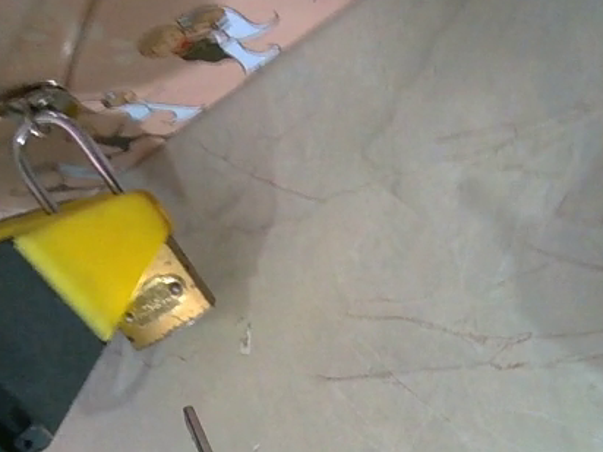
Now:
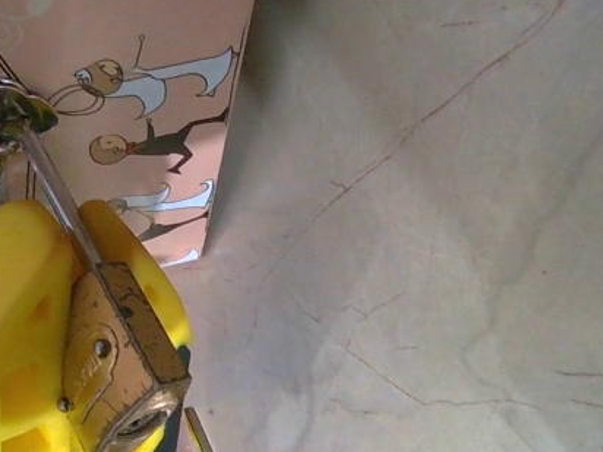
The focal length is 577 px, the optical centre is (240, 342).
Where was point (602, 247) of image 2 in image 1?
[478, 43]
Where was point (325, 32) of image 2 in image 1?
out of view
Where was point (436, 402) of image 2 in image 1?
[334, 196]
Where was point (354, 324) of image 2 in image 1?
[264, 150]
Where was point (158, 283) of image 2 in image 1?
moved
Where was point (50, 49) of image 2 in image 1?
out of view
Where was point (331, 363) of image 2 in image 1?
[233, 193]
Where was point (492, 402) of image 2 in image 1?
[382, 180]
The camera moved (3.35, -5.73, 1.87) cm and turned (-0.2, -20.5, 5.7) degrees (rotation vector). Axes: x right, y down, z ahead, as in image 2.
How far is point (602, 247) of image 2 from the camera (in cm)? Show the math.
In image 1: (478, 43)
Lens distortion: small
Without the rotation = (478, 43) rotated by (0.2, 20.5, -5.7) degrees = (733, -74)
Shift in y = -74 − 247 = -321 px
Pixels from centre = -74 − 342 = -416 px
Depth = (focal length × move down − pixels from centre × move ahead) / shift = (577 × (-5.73) − (-416) × 1.87) / (-321) = (-3306.21 − (-777.92)) / (-321) = -2528.29 / (-321) = 7.9 cm
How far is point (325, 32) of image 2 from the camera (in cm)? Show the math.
In image 1: out of view, so can't triangulate
Depth ≈ 12.5 cm
